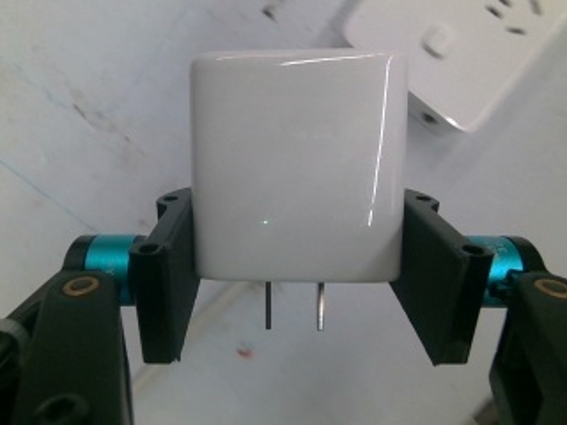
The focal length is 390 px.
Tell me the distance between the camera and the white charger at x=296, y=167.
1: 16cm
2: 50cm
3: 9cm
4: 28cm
3
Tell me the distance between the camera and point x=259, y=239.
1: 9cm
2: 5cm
1
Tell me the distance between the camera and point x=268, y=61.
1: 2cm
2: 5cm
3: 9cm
3
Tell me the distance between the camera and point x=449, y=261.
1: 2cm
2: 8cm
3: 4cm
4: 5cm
2
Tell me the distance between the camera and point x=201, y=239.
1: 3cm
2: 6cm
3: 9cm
3
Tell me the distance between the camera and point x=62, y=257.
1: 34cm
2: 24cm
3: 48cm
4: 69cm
2
